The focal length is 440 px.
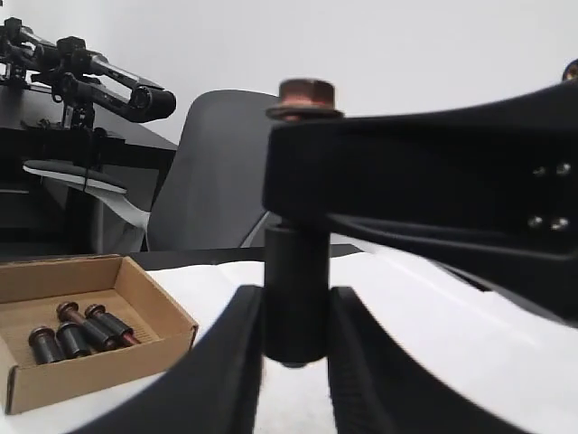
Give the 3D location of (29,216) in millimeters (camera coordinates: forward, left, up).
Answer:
(2107, 1219, -88)

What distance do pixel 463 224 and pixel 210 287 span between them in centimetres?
51.7

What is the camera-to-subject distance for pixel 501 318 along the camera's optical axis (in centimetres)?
73.6

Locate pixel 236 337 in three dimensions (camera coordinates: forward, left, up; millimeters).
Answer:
(87, 10, -27)

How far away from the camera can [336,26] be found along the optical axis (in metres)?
0.996

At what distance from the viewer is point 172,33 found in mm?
1465

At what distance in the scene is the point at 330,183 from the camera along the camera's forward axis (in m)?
0.095

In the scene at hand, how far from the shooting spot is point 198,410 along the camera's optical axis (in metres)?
0.064

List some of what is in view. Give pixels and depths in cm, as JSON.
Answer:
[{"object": "sleeve", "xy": [297, 289], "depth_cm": 10.9}]

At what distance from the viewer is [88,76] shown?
1.224 metres

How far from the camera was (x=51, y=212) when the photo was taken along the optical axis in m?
2.217

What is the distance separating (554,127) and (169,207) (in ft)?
3.860

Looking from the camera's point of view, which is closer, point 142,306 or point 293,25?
point 142,306

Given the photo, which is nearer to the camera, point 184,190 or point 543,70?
point 543,70

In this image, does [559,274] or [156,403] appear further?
[559,274]

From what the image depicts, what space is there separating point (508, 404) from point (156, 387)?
0.545 m

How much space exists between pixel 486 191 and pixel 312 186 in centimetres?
3.8

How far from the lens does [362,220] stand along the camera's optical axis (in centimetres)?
9.5
